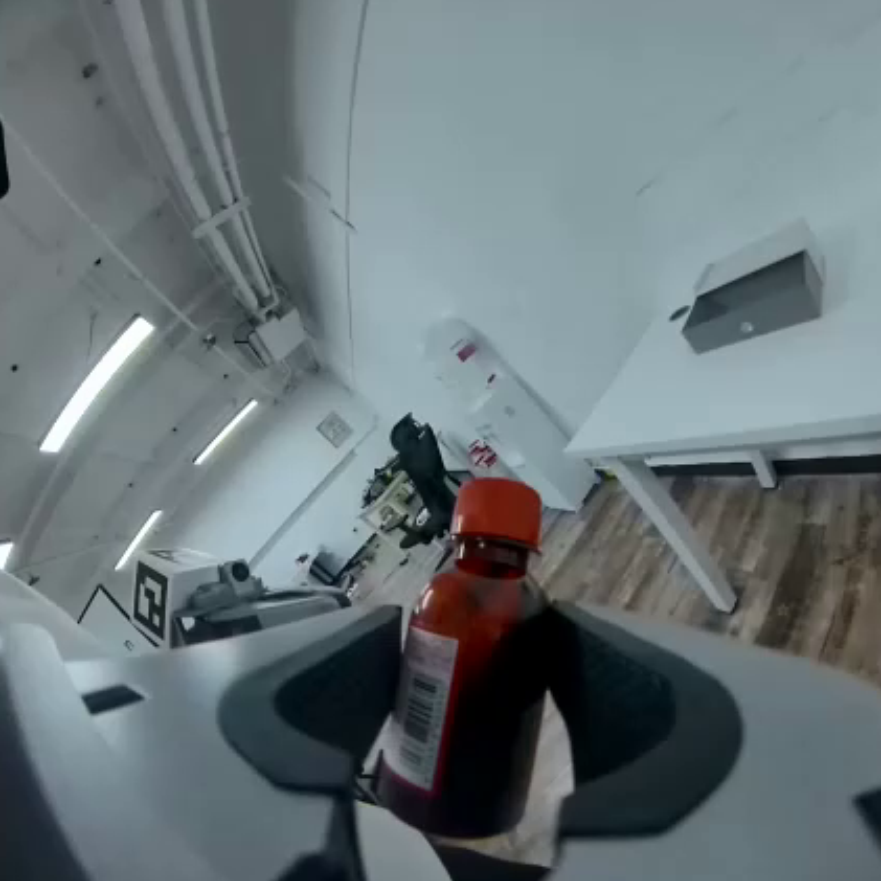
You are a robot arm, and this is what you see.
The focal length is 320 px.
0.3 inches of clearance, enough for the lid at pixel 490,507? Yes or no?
No.
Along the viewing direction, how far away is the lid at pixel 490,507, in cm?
9.7 centimetres.
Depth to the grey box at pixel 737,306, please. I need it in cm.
38.4 centimetres.
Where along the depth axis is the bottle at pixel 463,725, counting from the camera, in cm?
7.3 centimetres.
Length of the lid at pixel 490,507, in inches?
1.0 inches.
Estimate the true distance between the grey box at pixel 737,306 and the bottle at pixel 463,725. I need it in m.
0.596 metres.
